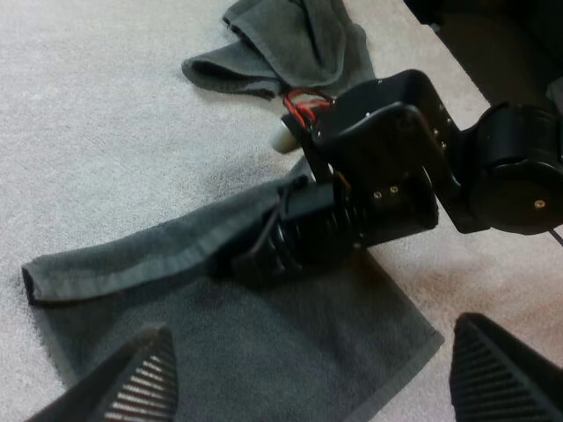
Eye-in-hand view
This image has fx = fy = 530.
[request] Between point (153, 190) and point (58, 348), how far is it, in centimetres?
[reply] 16.5 centimetres
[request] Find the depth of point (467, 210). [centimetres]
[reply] 34.4 centimetres
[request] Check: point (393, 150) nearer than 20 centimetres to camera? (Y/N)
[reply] N
